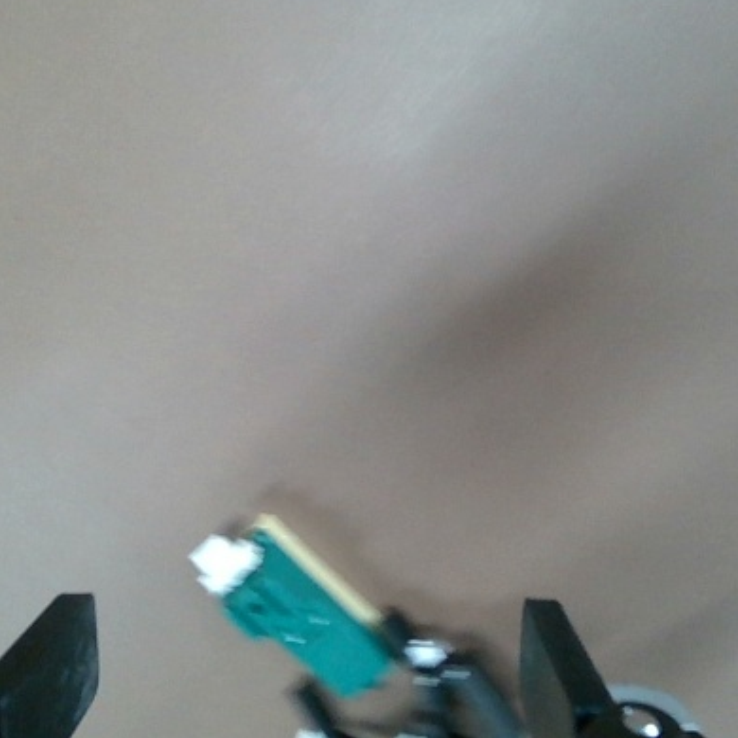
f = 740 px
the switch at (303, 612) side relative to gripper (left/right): left
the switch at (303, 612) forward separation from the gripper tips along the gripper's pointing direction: 26 cm
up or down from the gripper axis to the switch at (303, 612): down
